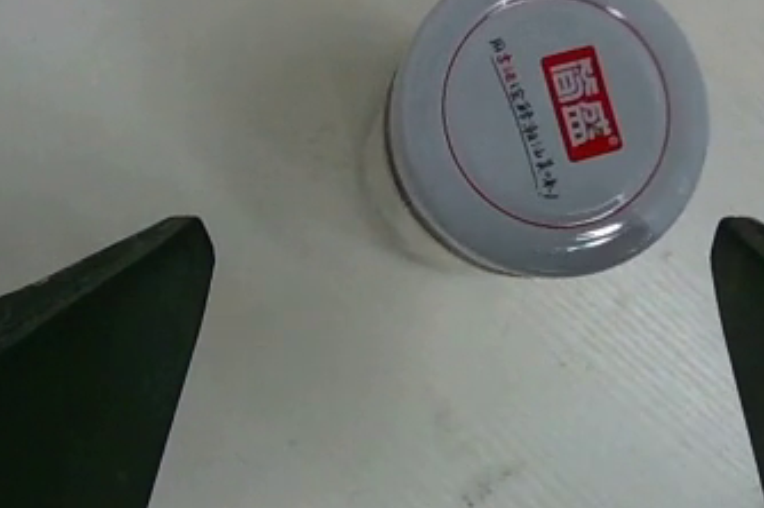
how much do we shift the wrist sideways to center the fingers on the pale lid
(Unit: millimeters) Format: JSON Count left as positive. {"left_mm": -16}
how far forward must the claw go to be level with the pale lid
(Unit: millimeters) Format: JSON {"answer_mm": 27}
